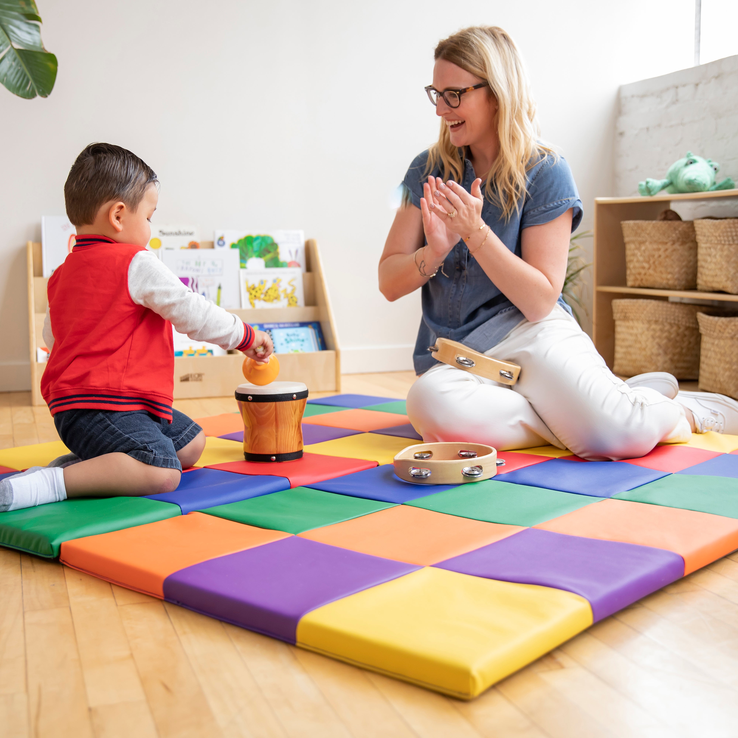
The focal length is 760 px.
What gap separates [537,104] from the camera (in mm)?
2895

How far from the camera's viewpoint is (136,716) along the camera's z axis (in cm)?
68

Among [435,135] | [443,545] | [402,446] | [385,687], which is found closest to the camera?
[385,687]

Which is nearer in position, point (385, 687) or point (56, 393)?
point (385, 687)

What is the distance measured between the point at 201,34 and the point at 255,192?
0.64 m

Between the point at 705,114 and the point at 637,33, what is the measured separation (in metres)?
0.75

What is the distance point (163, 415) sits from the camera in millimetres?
1388

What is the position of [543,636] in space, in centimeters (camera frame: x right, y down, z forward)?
(18, 27, 76)

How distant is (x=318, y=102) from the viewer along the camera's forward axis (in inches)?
125

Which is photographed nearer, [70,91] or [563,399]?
[563,399]

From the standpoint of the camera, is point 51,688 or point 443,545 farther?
point 443,545

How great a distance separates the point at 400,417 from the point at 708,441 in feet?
2.49

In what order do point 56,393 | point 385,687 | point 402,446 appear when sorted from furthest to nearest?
point 402,446 → point 56,393 → point 385,687

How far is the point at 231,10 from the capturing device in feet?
9.87

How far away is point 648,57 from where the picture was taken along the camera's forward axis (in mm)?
3668

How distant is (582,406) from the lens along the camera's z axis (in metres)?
1.48

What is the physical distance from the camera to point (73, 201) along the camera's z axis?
134 cm

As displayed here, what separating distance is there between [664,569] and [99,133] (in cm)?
267

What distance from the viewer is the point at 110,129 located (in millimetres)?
2904

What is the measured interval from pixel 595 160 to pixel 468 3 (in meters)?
0.94

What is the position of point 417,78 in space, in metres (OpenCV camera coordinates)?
(0.21, -1.27, 3.29)

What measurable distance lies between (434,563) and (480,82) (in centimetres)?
107

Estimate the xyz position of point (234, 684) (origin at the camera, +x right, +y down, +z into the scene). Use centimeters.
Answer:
(-13, 31, 73)
